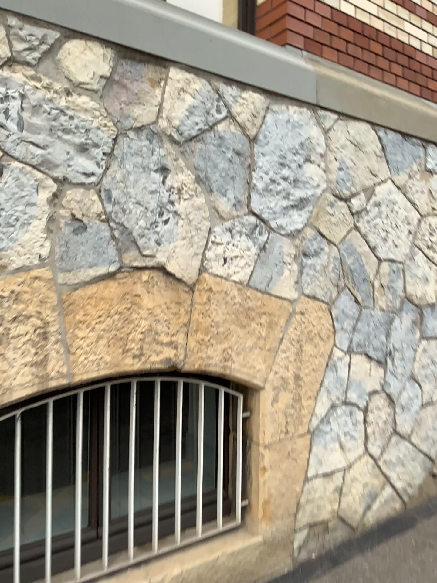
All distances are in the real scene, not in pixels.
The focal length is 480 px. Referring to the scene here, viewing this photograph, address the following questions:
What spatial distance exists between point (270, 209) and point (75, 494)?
1411 mm

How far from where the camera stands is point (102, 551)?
1884mm

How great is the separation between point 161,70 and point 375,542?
99.4 inches

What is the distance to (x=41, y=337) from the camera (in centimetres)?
160

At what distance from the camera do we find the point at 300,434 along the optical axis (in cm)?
230

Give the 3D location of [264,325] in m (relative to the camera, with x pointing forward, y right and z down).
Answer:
(2.16, 0.21, 0.18)

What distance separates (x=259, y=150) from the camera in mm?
2139

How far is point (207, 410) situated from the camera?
2135 millimetres

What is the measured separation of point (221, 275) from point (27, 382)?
0.85m

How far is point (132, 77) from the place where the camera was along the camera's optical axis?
1.78 m

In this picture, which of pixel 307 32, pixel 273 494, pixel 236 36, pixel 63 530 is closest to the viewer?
pixel 63 530

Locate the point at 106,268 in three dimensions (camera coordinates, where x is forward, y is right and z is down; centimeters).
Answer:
(173, -40, -6)

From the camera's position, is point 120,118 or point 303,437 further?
point 303,437

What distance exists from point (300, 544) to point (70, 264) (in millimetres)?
1739

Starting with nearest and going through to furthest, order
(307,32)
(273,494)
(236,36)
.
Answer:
(236,36) < (273,494) < (307,32)

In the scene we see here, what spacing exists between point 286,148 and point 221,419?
1.26 m

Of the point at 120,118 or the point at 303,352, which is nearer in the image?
the point at 120,118

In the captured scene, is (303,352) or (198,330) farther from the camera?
(303,352)

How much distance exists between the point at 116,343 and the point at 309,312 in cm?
98

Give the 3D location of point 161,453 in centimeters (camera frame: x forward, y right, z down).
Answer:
(231, -27, 80)

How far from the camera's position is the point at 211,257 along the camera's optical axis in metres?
2.00

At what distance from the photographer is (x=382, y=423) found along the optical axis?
2666mm

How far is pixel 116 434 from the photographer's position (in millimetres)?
2266
